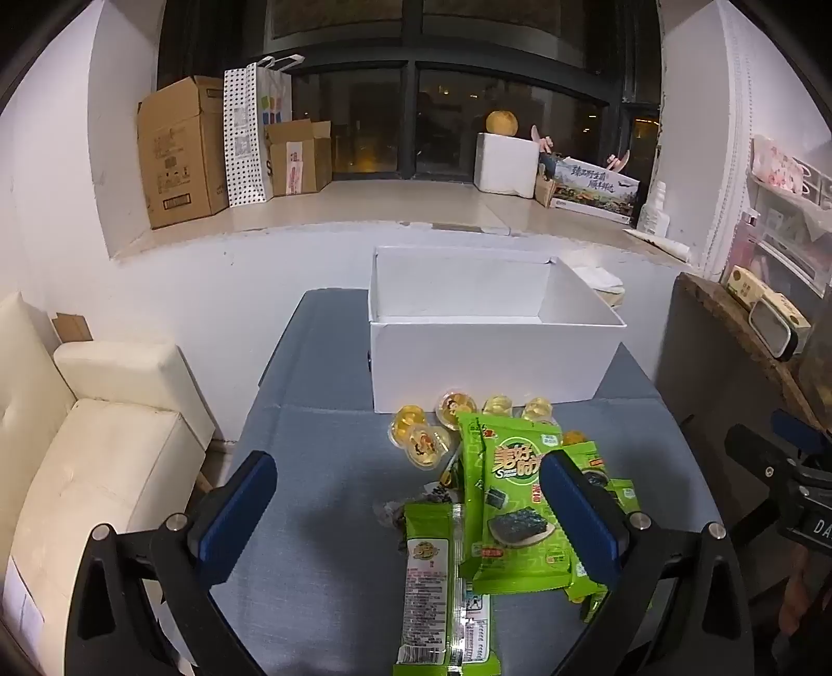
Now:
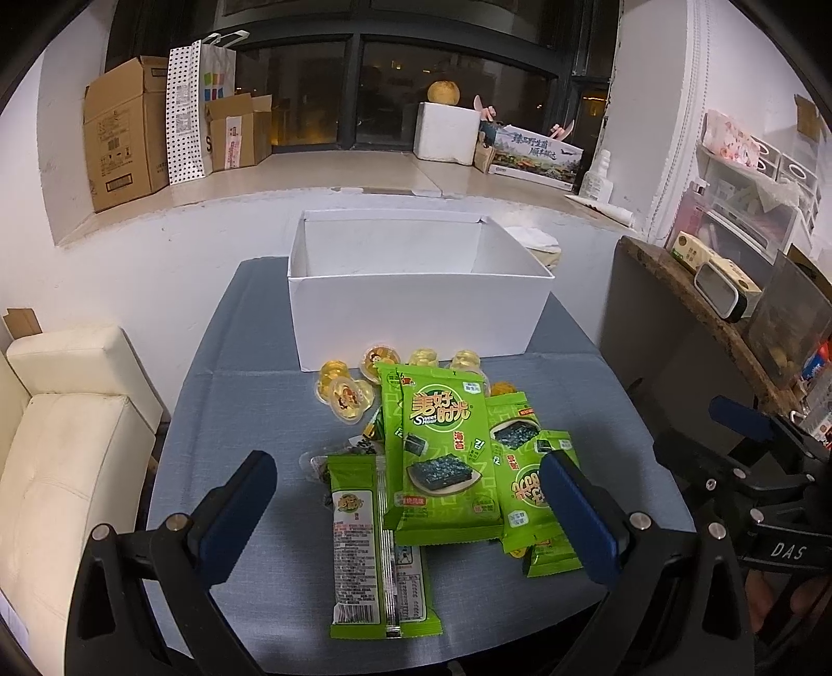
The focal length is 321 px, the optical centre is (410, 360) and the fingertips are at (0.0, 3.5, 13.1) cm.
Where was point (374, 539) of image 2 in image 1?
[447, 586]
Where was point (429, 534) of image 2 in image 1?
[503, 584]
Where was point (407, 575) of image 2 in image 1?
[476, 620]
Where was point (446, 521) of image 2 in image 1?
[520, 572]
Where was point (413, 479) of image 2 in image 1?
[492, 532]
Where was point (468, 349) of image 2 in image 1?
[540, 396]
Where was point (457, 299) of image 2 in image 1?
[535, 348]
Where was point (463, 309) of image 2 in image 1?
[539, 358]
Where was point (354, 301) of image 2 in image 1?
[437, 348]
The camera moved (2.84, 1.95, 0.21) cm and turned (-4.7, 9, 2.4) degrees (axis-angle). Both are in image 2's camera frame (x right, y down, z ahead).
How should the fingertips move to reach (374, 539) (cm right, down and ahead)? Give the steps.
Same point in image 1: (447, 586)
Lens distortion: too large to triangulate
Estimated depth: about 20.6 cm
Right of the camera: about -2.7 cm
Down from the camera: about 13.0 cm
From the fingertips = (right, down, depth) - fingertips = (-2.7, 13.0, 20.6) - (0.0, 3.5, 13.1) = (-2.7, 9.5, 7.5) cm
If I closed now, would that point be between the fingertips? no
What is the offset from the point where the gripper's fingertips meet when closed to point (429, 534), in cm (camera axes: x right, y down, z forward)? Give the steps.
Same point in image 1: (503, 584)
Lens distortion: too large to triangulate
Estimated depth: about 19.2 cm
Right of the camera: about 1.3 cm
Down from the camera: about 11.7 cm
From the fingertips = (right, down, depth) - fingertips = (1.3, 11.7, 19.2) - (0.0, 3.5, 13.1) = (1.3, 8.2, 6.1) cm
If I closed now, would that point be between the fingertips? no
